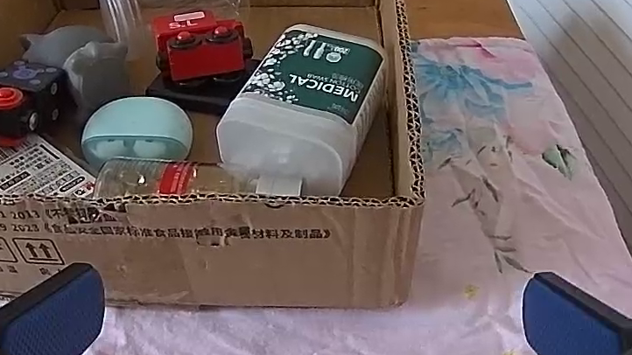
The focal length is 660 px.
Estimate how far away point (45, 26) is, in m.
0.438
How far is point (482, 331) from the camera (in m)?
0.283
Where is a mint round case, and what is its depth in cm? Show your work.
Pixel: (137, 132)
Edge pixels: (80, 137), (191, 125)
Size in the image = sqrt((191 - 80)^2 + (137 - 125)^2) = 112 px
Real size ≈ 5.9 cm
Depth = focal length * real size / size in the image = 660 * 5.9 / 112 = 34.8 cm
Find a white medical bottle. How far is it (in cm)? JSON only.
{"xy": [312, 101], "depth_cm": 30.9}
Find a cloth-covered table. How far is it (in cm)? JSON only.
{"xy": [514, 136], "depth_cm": 37.7}
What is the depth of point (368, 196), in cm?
32.4
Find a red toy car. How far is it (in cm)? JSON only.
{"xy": [199, 49], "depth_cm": 35.5}
